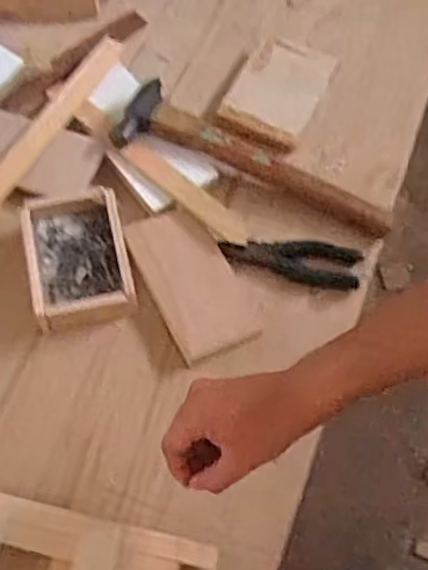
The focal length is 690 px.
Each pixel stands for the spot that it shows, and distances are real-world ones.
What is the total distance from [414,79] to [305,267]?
293mm

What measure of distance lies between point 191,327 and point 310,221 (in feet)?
0.557

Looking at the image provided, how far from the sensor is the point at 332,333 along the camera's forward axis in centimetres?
68.2

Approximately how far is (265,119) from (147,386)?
0.328m

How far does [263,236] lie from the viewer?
0.724 metres

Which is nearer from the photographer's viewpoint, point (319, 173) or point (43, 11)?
point (319, 173)

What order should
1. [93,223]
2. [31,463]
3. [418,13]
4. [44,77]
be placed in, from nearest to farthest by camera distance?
[31,463], [93,223], [44,77], [418,13]

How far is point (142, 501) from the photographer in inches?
24.41

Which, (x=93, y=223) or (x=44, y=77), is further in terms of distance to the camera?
(x=44, y=77)

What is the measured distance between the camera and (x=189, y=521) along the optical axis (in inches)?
24.15

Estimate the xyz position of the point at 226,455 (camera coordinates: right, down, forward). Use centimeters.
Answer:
(0.9, 12.8, 50.9)

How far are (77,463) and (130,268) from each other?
197 millimetres

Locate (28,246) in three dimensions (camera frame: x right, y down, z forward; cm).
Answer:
(-18.7, -3.8, 69.4)

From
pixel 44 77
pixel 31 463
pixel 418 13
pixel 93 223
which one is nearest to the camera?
pixel 31 463

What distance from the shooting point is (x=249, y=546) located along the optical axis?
1.970 feet

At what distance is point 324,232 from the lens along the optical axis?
28.69 inches

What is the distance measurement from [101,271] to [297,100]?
0.310 meters

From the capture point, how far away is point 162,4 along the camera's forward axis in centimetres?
87.9

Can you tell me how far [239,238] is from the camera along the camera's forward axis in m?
0.719

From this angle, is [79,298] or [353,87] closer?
[79,298]

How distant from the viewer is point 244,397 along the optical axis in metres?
0.509

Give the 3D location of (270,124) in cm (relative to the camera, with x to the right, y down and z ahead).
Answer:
(6.1, -17.4, 78.4)

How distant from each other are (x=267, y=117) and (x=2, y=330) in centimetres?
36.9
